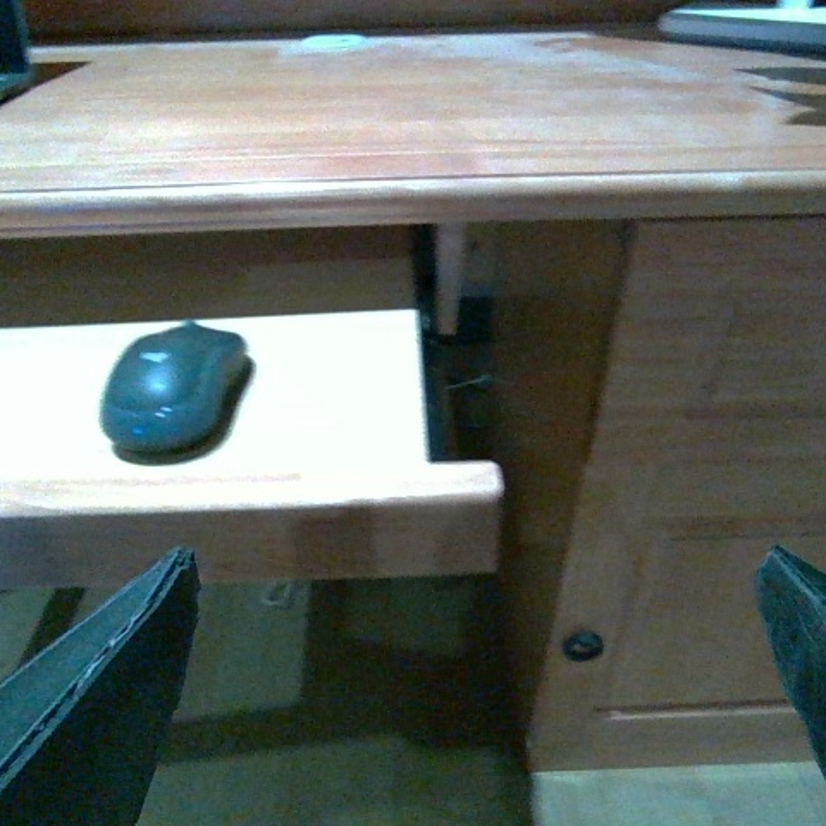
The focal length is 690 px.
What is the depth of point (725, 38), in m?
0.63
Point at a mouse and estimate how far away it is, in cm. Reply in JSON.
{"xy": [176, 388], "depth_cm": 29.7}
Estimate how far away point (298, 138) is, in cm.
42.1
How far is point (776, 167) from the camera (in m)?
0.36
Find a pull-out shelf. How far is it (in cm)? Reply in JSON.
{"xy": [314, 499], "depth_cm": 25.5}
